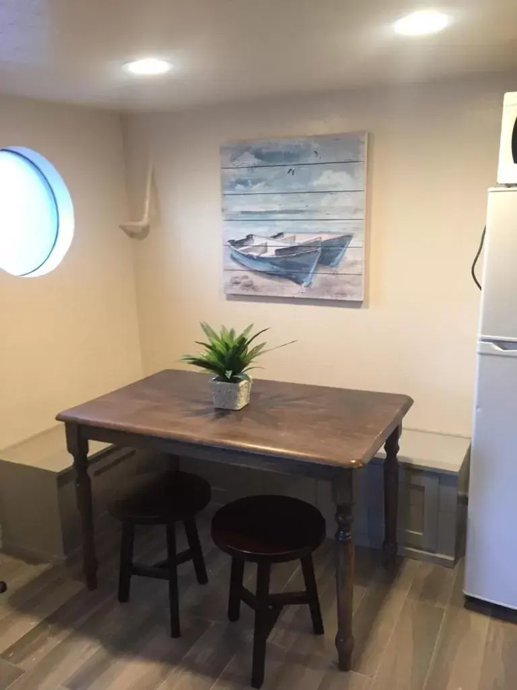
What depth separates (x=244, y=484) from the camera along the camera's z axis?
3119 millimetres

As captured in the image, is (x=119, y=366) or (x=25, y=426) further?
(x=119, y=366)

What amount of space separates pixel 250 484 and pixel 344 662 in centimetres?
111

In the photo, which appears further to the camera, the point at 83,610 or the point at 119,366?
the point at 119,366

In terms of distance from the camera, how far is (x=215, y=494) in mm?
3211

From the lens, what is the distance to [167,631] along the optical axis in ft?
7.66

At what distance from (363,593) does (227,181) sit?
6.88ft

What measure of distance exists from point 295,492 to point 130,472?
85 centimetres

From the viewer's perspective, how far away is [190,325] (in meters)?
3.53

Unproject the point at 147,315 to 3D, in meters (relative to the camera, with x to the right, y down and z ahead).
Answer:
(-0.66, -0.18, 3.65)

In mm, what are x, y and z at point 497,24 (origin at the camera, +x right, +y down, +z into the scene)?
(716, -960, 1828)

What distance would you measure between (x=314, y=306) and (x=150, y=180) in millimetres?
1195

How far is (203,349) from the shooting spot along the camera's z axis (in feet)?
11.5

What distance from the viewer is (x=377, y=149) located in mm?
2861

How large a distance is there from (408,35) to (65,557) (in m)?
2.51

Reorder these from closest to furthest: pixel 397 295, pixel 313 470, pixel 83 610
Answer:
pixel 313 470 → pixel 83 610 → pixel 397 295

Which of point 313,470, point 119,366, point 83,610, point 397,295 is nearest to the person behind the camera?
point 313,470

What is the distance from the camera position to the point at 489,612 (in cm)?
240

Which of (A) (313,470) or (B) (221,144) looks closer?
(A) (313,470)

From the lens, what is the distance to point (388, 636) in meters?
2.29

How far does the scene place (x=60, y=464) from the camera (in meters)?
2.72

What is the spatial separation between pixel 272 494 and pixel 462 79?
2096mm

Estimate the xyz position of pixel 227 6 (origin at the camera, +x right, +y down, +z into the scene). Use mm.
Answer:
(-81, -877, 1580)
